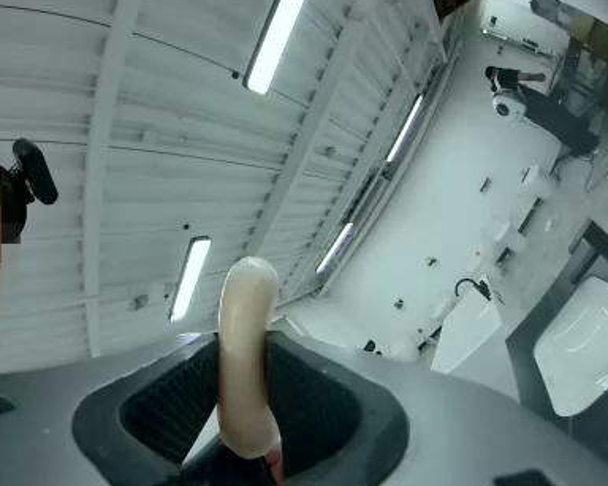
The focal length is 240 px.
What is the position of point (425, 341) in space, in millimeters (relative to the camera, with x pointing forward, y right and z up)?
(5032, 2654, -2098)

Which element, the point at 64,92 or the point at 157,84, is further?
the point at 157,84

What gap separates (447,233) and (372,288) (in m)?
1.968

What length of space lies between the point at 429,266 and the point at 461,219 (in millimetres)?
1105

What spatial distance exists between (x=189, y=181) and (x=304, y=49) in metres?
1.597

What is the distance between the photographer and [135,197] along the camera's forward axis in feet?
4.818

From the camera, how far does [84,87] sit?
2.582 feet

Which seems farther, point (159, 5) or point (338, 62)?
point (338, 62)

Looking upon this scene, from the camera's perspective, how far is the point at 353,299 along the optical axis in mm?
5846

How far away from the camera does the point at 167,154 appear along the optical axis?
147.1 centimetres

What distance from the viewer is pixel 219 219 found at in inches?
92.08

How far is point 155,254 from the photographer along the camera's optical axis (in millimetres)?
1960

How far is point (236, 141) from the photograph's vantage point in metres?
1.893

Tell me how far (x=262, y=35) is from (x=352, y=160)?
2762mm

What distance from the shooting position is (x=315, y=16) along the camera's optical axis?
1.635 meters

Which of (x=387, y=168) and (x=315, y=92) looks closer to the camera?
(x=315, y=92)

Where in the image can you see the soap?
[243,352]

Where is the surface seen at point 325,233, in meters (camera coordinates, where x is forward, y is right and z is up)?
(4.408, 0.389, 0.168)
